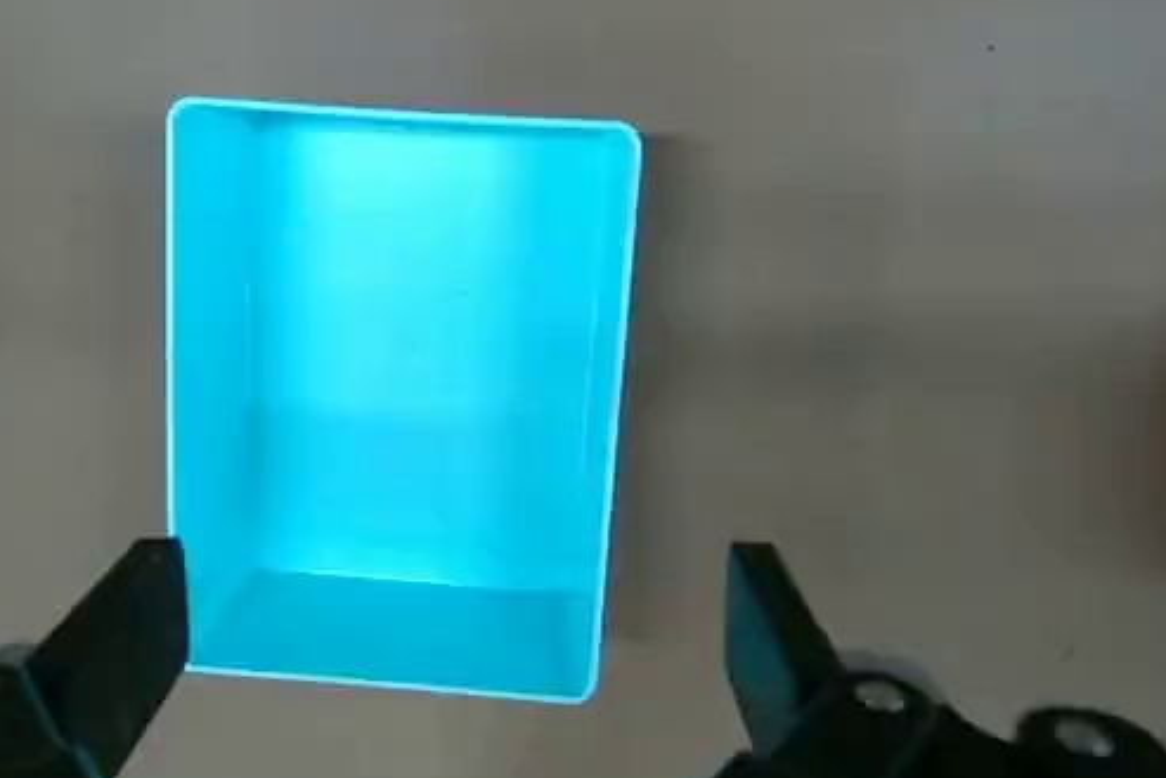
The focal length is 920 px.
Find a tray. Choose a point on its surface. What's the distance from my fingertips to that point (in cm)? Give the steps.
Where the fingertips would meet: at (461, 556), depth ≈ 15.6 cm
Tray: at (403, 386), depth ≈ 58.3 cm
Ahead = object depth - fingertip depth = 58.3 - 15.6 = 42.7 cm
Right of the fingertips ≈ -5.9 cm
Down from the fingertips ≈ 3.0 cm
Distance = √(ahead² + right² + down²) = √(42.7² + (-5.9)² + 3.0²) = 43.2 cm
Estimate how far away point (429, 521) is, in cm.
59.6
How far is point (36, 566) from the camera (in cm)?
61.6
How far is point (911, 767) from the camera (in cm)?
8.6
